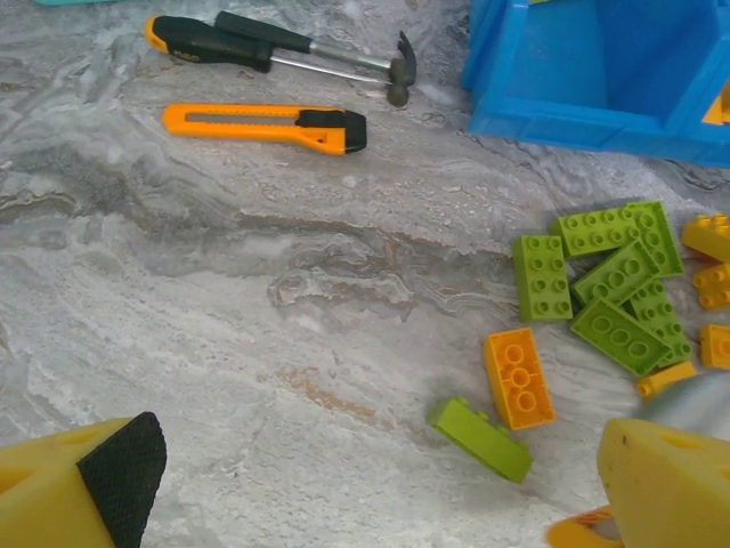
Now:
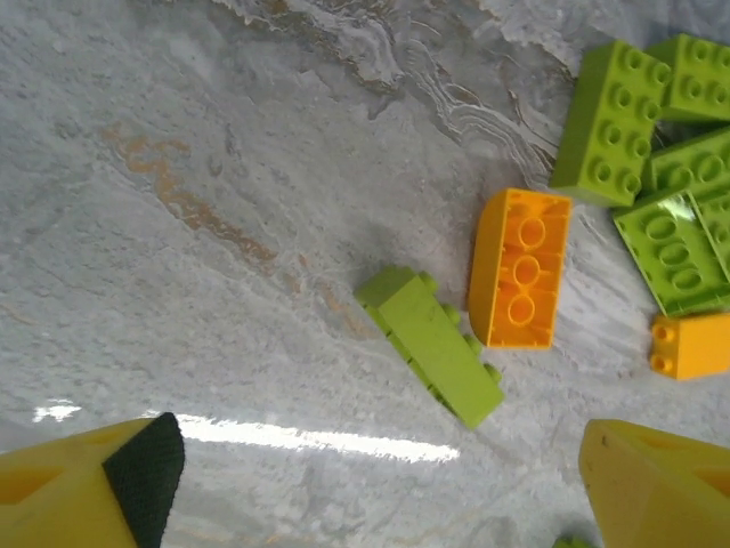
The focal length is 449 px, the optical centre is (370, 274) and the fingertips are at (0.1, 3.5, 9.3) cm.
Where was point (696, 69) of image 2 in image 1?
[576, 231]
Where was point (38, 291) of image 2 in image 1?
[262, 464]
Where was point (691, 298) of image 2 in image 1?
[648, 360]
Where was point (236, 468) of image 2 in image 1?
out of view
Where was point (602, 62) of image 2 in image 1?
[519, 248]
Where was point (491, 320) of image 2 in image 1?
[509, 413]
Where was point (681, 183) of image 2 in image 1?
[602, 292]
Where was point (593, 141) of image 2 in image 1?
[530, 292]
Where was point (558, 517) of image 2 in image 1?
out of view
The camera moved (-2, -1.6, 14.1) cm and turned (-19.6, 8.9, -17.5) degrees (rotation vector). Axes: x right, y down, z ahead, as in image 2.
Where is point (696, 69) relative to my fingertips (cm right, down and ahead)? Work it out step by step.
In image 1: (576, 231)
Lens distortion: small
With the camera's turn undone = (576, 231) rotated by (19.6, -8.9, 17.5) degrees = (535, 132)
Parallax in x = 535 - 696 = -161 px
Pixels from centre = 535 - 370 = 165 px
Depth = (focal length × move right - pixels from centre × move ahead) / parallax = (449 × (-2) - 165 × 14.1) / (-161) = (-898 - 2326.5) / (-161) = -3224.5 / (-161) = 20.0 cm
Right of the camera ≈ 14.7 cm
Down from the camera ≈ -9.3 cm
From the fingertips = (right, down, depth) - fingertips = (14.7, -9.3, 20.0) - (0.1, 3.5, 9.3) = (14.6, -12.8, 10.7) cm
If I closed now, would that point be between the fingertips? no
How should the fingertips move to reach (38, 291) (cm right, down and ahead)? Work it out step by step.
In image 1: (262, 464)
Lens distortion: small
With the camera's turn undone = (262, 464) rotated by (19.6, -8.9, 17.5) degrees = (166, 258)
Parallax in x = 166 - 38 = 128 px
Pixels from centre = 166 - 370 = -204 px
Depth = (focal length × move right - pixels from centre × move ahead) / parallax = (449 × (-2) - (-204) × 14.1) / 128 = (-898 - (-2876.4)) / 128 = 1978.4 / 128 = 15.5 cm
Right of the camera = (x - centre x) × depth / focal length = (38 - 370) × 15.5 / 449 = -11.5 cm
Down from the camera = (y - centre y) × depth / focal length = (291 - 274) × 15.5 / 449 = 0.6 cm
From the fingertips = (right, down, depth) - fingertips = (-11.5, 0.6, 15.5) - (0.1, 3.5, 9.3) = (-11.6, -2.9, 6.2) cm
If I closed now, would that point be between the fingertips? no
